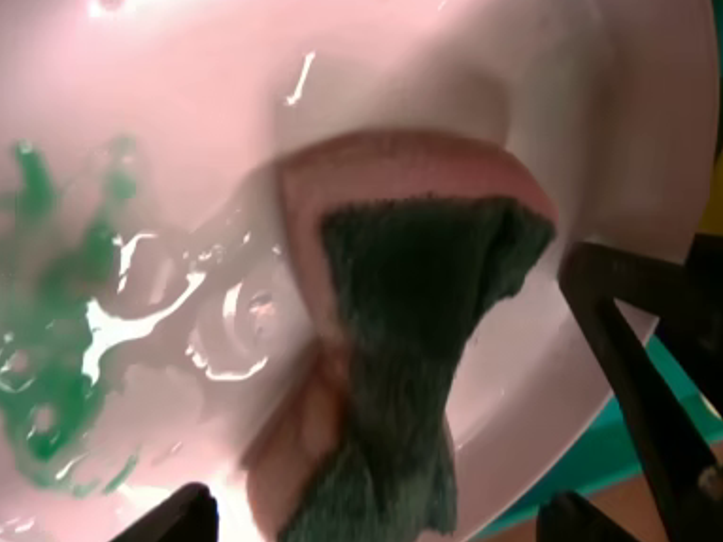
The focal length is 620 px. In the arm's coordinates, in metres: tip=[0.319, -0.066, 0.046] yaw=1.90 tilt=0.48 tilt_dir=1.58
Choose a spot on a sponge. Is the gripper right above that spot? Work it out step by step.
Sponge: at (406, 335)
Where the gripper would land: (275, 340)
Error right in the picture ≈ 0.016 m
Error up in the picture ≈ 0.016 m
Picture right, in the arm's axes = (cos(yaw), sin(yaw)) = (cos(1.90), sin(1.90)) = (-0.323, 0.946)
Picture up, in the arm's axes = (-sin(yaw), cos(yaw)) = (-0.946, -0.323)
Move = error right × picture right + error up × picture up = 0.016 × (-0.323, 0.946) + 0.016 × (-0.946, -0.323) = (-0.020, 0.010) m
Target = tip + move = (0.319, -0.066) + (-0.020, 0.010) = (0.299, -0.056) m
Distance to move = √((-0.020)² + 0.010²) = 0.022 m
Lined up (within 0.02 m)? 0.022 ≥ 0.02, so no
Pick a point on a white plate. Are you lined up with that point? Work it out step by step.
White plate: at (151, 146)
Where the gripper would land: (275, 340)
Error right in the picture ≈ -0.016 m
Error up in the picture ≈ 0.046 m
Picture right, in the arm's axes = (cos(yaw), sin(yaw)) = (cos(1.90), sin(1.90)) = (-0.323, 0.946)
Picture up, in the arm's axes = (-sin(yaw), cos(yaw)) = (-0.946, -0.323)
Move = error right × picture right + error up × picture up = -0.016 × (-0.323, 0.946) + 0.046 × (-0.946, -0.323) = (-0.038, -0.030) m
Target = tip + move = (0.319, -0.066) + (-0.038, -0.030) = (0.281, -0.096) m
Distance to move = √((-0.038)² + (-0.030)²) = 0.048 m
Lined up (within 0.02 m)? 0.048 ≥ 0.02, so no
